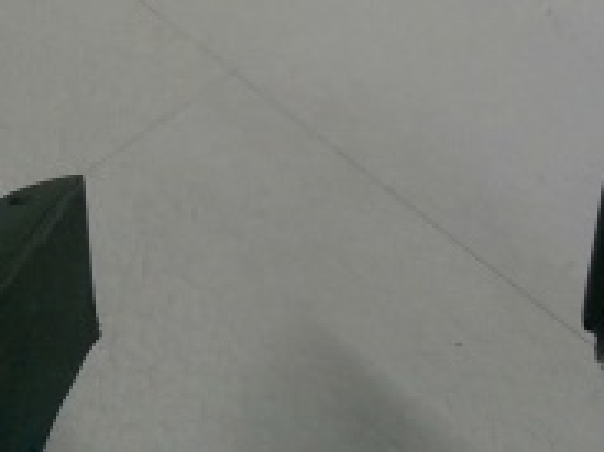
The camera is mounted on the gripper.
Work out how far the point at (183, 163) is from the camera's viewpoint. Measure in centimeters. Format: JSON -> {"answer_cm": 16.5}
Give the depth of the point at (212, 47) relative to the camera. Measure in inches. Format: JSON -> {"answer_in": 7.3}
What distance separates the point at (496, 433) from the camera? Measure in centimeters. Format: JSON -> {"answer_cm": 14.0}
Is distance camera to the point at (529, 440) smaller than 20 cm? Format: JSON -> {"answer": true}
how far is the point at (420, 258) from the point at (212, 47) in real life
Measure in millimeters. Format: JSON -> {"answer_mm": 78}
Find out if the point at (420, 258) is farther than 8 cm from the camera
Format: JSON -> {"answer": true}
